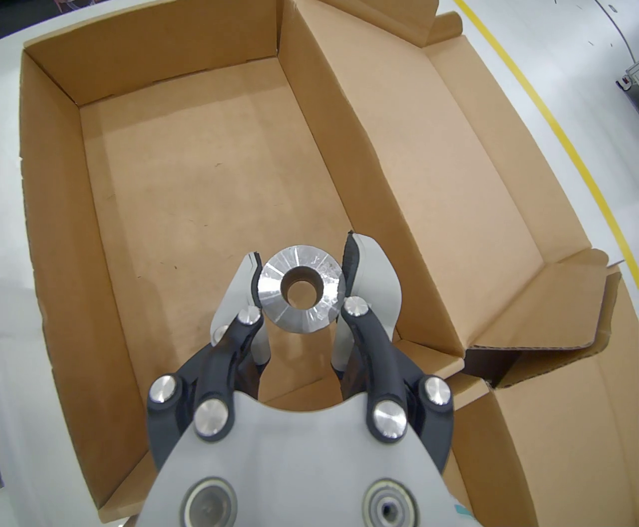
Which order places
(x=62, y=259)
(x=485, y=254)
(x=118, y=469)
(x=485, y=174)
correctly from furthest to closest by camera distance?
(x=485, y=174) > (x=485, y=254) > (x=62, y=259) > (x=118, y=469)

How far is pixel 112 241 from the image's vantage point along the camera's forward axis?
19.1 cm

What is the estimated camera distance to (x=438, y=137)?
0.21 meters

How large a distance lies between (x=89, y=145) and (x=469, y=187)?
345mm

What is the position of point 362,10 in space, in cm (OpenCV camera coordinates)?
(5.3, -24.4, 22.4)

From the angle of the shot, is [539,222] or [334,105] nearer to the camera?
[334,105]

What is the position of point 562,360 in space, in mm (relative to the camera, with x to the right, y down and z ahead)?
(132, 56, 112)

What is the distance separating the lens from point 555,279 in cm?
20.0

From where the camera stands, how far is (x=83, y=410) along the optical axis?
4.69 inches

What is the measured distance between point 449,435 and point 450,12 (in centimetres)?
42.2

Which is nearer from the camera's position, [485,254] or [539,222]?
[485,254]

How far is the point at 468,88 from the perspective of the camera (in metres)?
0.28

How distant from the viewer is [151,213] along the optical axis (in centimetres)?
19.9

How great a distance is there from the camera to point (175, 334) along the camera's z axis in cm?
18.2

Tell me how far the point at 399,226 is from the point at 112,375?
213 mm

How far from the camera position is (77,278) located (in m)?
0.15

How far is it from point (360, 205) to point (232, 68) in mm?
197
